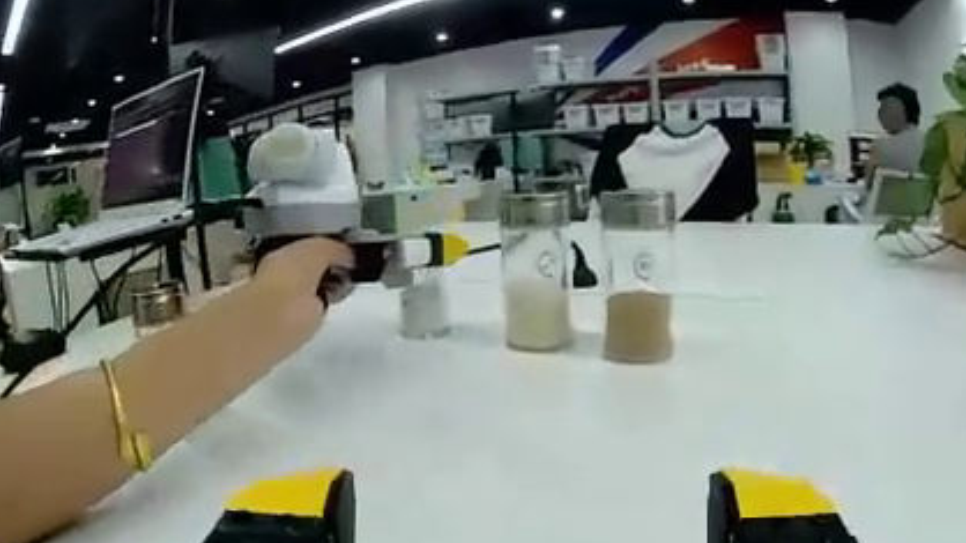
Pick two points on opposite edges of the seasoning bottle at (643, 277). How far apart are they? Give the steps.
Physical size ~ 4.8 cm
Endpoints: (606, 277), (673, 277)
Size in pixels = 673 - 606 = 67 px
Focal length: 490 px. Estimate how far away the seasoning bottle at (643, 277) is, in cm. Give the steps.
Distance from the camera = focal length * physical size / size in pixels = 490 * 4.8 / 67 = 35.1 cm
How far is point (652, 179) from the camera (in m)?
1.23
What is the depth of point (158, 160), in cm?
64.5
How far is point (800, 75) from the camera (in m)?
4.14
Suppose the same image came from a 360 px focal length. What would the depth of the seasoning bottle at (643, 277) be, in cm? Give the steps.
Distance from the camera = focal length * physical size / size in pixels = 360 * 4.8 / 67 = 25.8 cm
